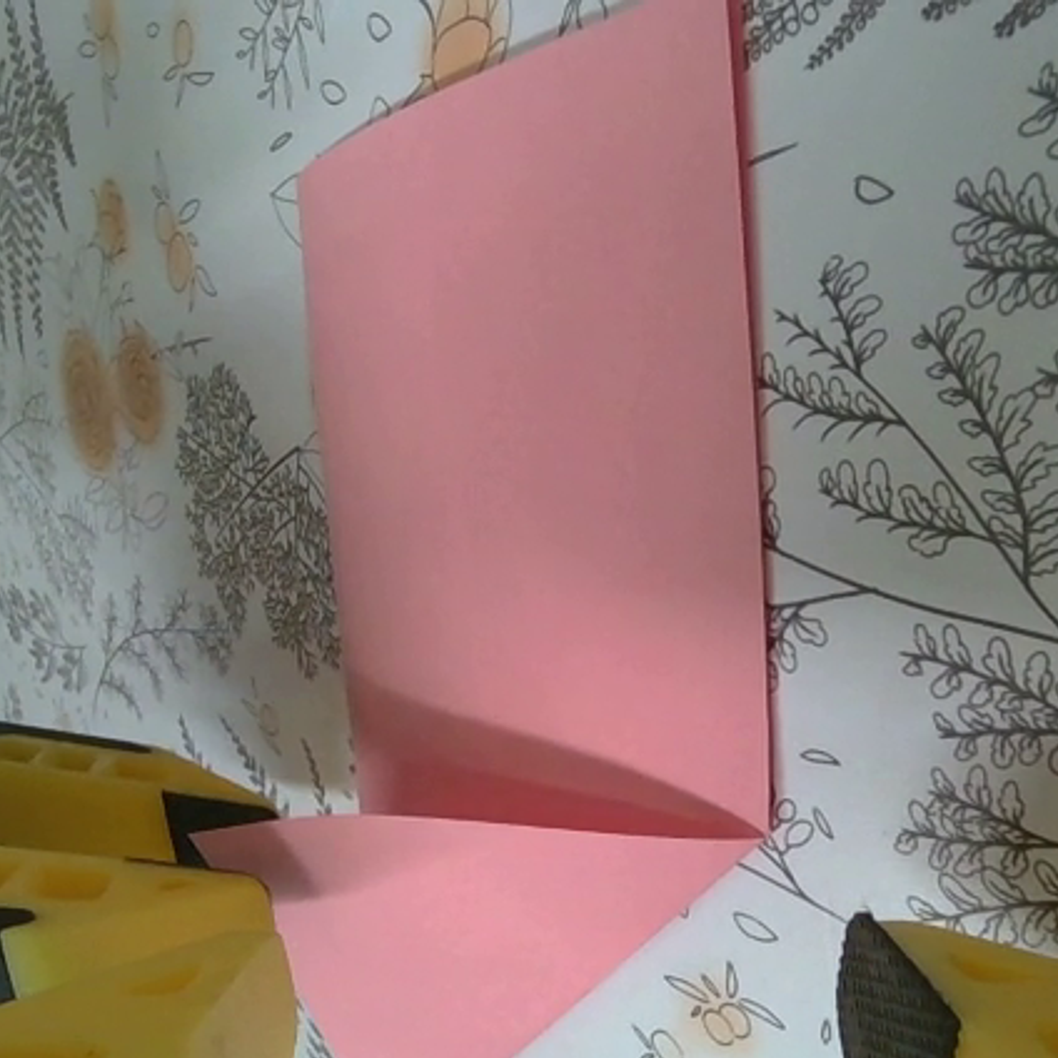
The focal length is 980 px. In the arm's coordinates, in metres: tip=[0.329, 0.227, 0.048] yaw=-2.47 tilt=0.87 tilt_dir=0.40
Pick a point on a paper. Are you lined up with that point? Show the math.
Paper: at (530, 273)
Spot straight below the gripper: (796, 846)
Offset right in the image: about -0.043 m
Offset up in the image: about 0.069 m
Image right, in the arm's axes = (cos(yaw), sin(yaw)) = (cos(-2.47), sin(-2.47)) = (-0.783, -0.622)
Image up, in the arm's axes = (-sin(yaw), cos(yaw)) = (0.622, -0.783)
Move = offset right * image right + offset up * image up = -0.043 * (-0.783, -0.622) + 0.069 * (0.622, -0.783) = (0.077, -0.027) m
New position = tip + move = (0.329, 0.227) + (0.077, -0.027) = (0.406, 0.200) m
Length of the move = sqrt(0.077^2 + (-0.027)^2) = 0.082 m
Lined up (within 0.02 m)? 0.082 >= 0.02, so no
